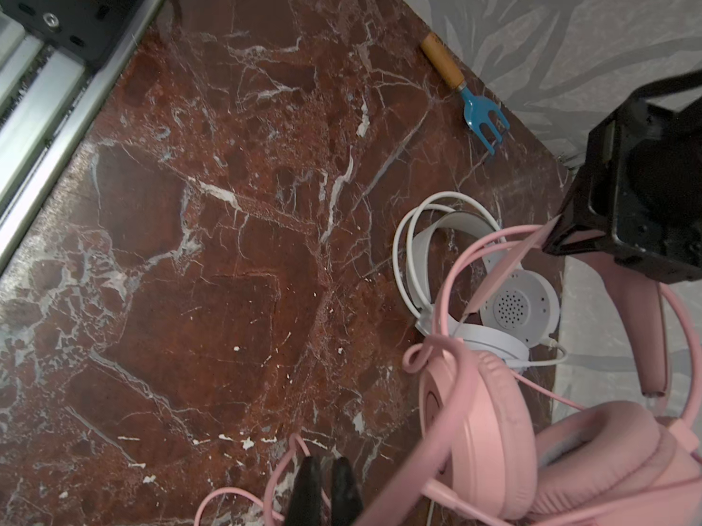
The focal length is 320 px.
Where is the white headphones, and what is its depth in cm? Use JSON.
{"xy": [519, 315], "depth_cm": 41.5}
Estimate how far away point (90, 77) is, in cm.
27.5
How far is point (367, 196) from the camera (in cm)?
39.9
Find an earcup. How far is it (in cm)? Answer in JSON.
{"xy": [601, 452], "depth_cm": 19.2}
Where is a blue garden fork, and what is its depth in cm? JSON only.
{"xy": [481, 105], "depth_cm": 49.5}
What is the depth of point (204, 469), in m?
0.281
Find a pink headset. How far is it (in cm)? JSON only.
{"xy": [607, 480], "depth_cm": 18.4}
